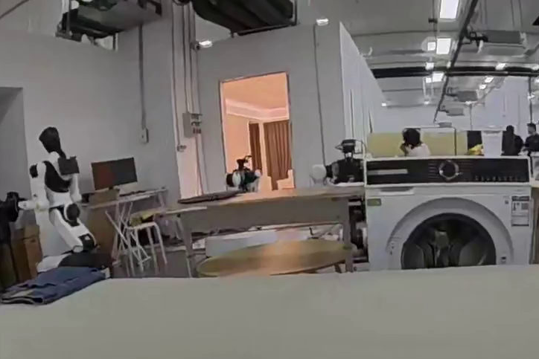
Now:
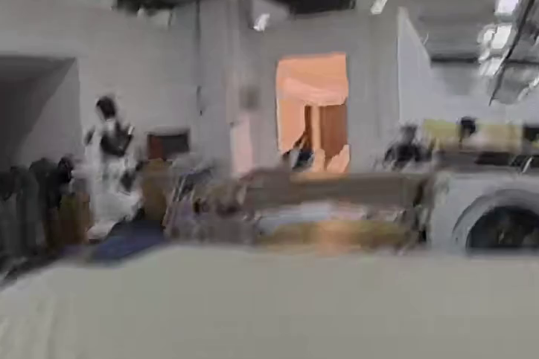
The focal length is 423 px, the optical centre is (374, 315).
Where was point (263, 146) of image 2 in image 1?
[209, 170]
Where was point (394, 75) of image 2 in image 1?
[338, 90]
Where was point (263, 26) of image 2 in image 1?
[205, 47]
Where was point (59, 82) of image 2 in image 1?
[5, 113]
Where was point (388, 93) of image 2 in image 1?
[332, 109]
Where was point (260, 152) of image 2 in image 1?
[206, 176]
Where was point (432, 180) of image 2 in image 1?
[365, 194]
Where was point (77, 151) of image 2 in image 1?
[23, 184]
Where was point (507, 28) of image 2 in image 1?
[448, 37]
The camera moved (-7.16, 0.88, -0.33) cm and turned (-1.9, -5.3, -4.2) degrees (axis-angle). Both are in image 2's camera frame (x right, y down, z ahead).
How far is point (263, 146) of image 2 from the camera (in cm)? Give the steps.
Same point in image 1: (209, 170)
Lens distortion: too large to triangulate
Depth by eye ≈ 625.0 cm
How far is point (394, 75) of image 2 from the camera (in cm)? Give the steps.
Same point in image 1: (338, 90)
Lens distortion: too large to triangulate
Depth by eye ≈ 564.3 cm
